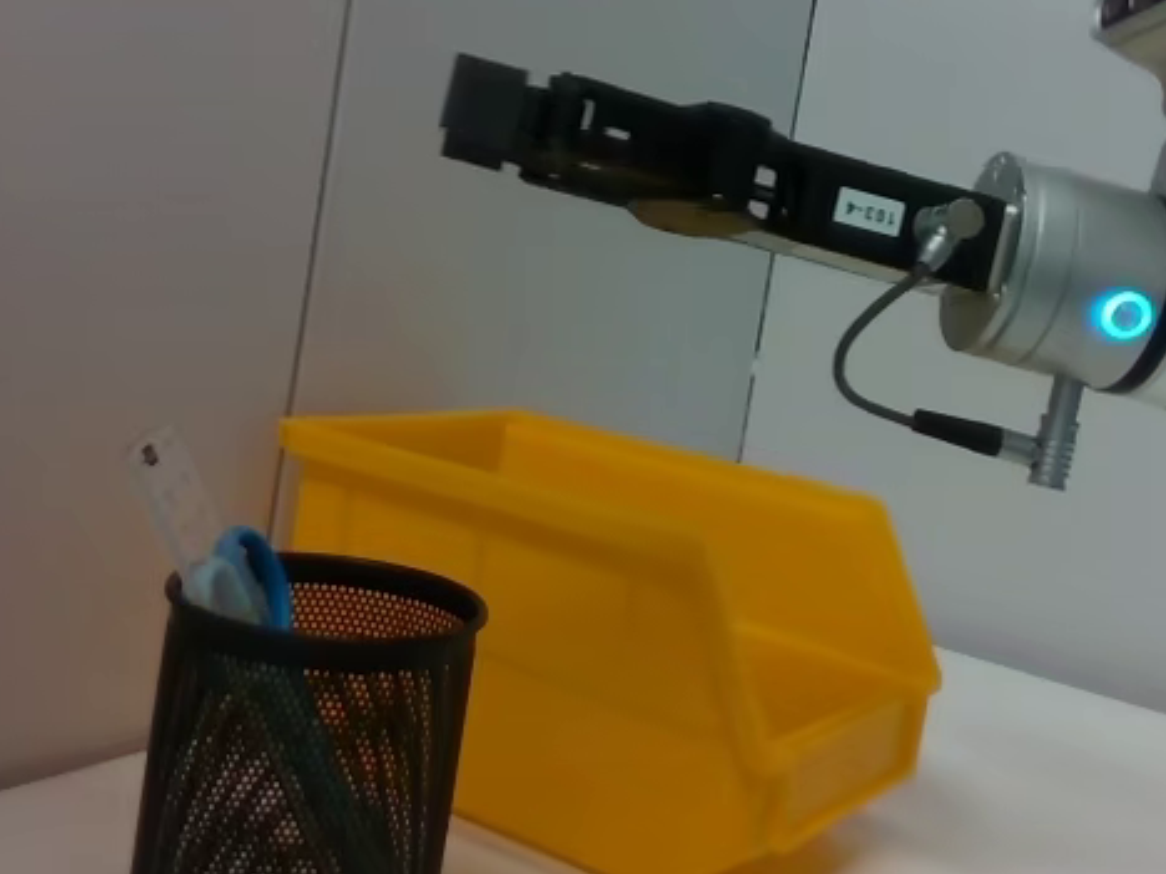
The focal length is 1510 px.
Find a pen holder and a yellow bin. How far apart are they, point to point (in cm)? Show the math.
Pen holder: at (305, 740), depth: about 36.4 cm
Yellow bin: at (703, 661), depth: about 46.7 cm
Gap in the image plane: about 9.6 cm
Depth gap = 46.7 - 36.4 = 10.3 cm
Straight-line distance = sqrt(gap in the image plane^2 + depth gap^2) = sqrt(9.6^2 + 10.3^2) = 14.1 cm
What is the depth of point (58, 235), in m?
0.486
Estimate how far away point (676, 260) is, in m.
0.835
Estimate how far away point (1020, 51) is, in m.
0.882
